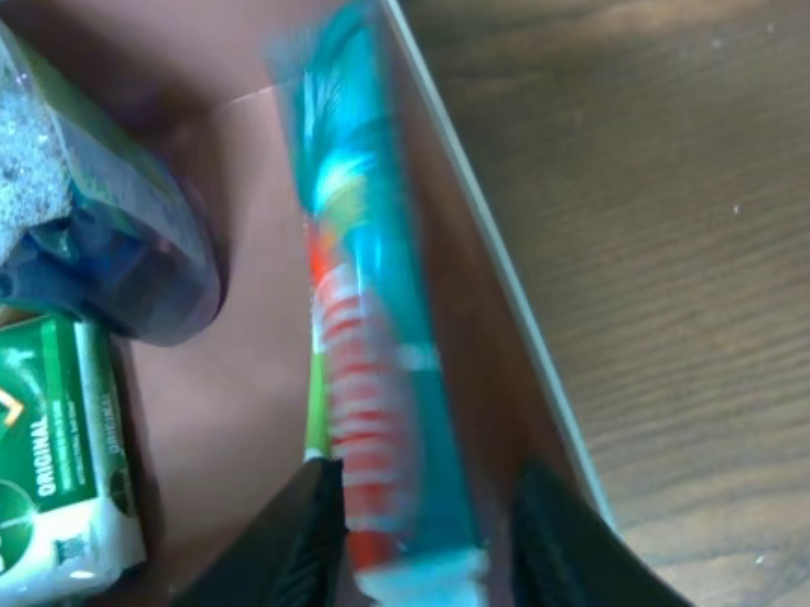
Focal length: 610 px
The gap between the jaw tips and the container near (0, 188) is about 4in.
